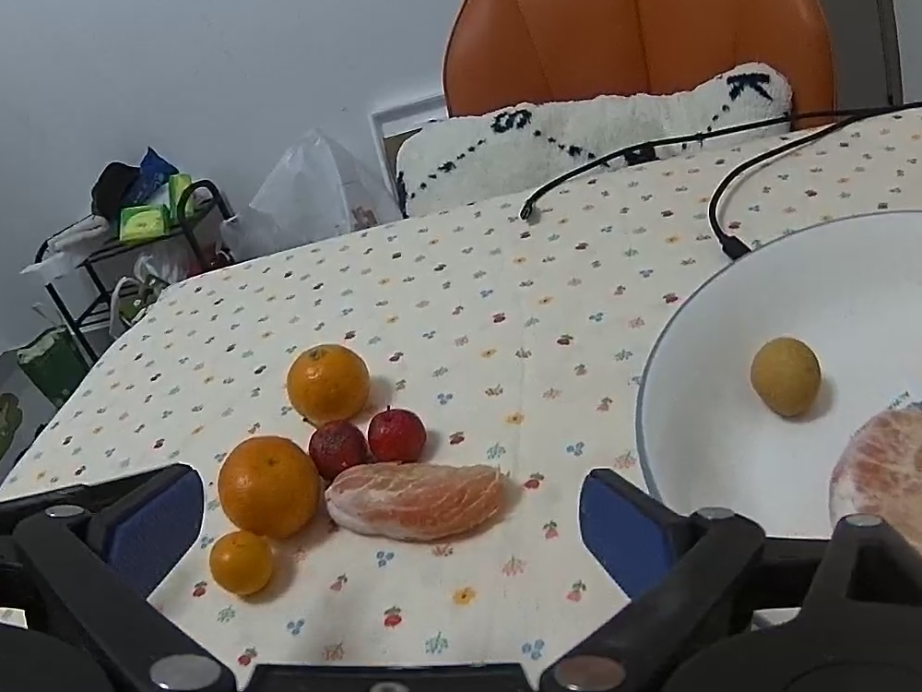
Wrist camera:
If the wrist rolled 180 degrees so the camera is upside down, would the peeled pink segment at (413, 502) show up to the right or left of the small orange fruit at (269, 482)?

left

Suppose someone exchanges the positions of the yellow-green fruit at (786, 369) and the small orange fruit at (269, 482); where would the small orange fruit at (269, 482) sit relative to the yellow-green fruit at (786, 369) in the photo, right or left?

right

Rotate this image 180 degrees: would the small orange fruit at (269, 482) then appear lower than the yellow-green fruit at (786, 369)?

no

To shift the view from the peeled pink segment at (413, 502) toward the yellow-green fruit at (786, 369), should the camera pan right or left?

right

